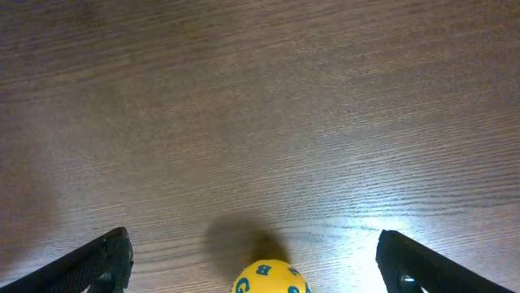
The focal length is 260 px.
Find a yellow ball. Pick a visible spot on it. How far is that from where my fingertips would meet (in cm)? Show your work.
Where the fingertips would meet: pixel (257, 242), depth ≈ 9.5 cm
Yellow ball: pixel (270, 277), depth ≈ 19.3 cm
Ahead = object depth - fingertip depth = 19.3 - 9.5 = 9.8 cm
Right of the fingertips ≈ 0.9 cm
Down from the fingertips ≈ 6.2 cm
Straight-line distance = sqrt(ahead^2 + right^2 + down^2) = sqrt(9.8^2 + 0.9^2 + 6.2^2) = 11.6 cm
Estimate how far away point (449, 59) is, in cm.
20.6
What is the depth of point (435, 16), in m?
0.201
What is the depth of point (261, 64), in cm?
20.6
